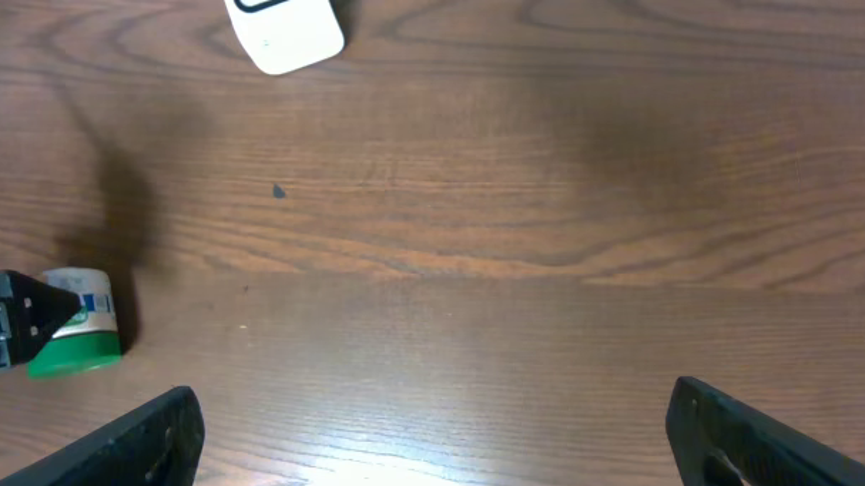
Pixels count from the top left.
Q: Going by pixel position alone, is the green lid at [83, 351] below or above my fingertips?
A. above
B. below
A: A. above
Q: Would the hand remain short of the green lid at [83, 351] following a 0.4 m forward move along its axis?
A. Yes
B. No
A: B. No
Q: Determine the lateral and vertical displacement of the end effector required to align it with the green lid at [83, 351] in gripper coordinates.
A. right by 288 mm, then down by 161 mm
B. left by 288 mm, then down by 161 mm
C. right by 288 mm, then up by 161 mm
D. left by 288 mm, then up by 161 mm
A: B. left by 288 mm, then down by 161 mm
